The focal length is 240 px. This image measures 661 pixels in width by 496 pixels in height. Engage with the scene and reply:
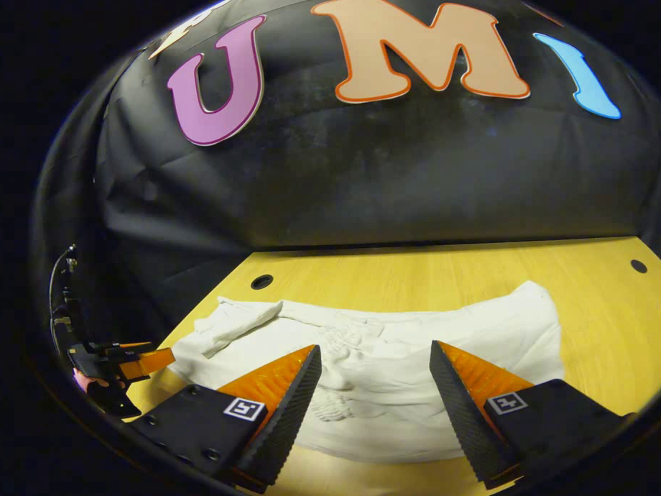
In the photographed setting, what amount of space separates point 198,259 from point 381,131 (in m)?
0.60

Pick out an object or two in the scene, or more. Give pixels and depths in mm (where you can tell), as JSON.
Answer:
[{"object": "off-white trousers", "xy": [398, 368]}, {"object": "yellow wooden table", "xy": [414, 274], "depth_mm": 417}]

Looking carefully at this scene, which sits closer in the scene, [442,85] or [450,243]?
[442,85]

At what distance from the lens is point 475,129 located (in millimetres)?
285

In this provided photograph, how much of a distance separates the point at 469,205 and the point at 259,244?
507 mm

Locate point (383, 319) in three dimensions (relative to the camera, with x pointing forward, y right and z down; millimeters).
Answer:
(308, 73, 117)

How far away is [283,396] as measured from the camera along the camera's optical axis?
88 mm

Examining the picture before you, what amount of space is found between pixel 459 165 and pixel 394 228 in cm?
19.4

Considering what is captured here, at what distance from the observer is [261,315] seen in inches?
13.89

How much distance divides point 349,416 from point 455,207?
41.7 cm

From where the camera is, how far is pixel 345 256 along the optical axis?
0.54 metres

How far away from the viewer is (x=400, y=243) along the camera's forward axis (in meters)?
0.51

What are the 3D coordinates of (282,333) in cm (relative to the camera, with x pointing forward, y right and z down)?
(33.5, -8.0, 14.9)

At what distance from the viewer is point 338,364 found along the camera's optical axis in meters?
0.24

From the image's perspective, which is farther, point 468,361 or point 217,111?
point 217,111

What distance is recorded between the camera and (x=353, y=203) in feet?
1.45

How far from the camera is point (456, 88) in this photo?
252mm

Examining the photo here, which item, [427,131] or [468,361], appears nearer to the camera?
[468,361]
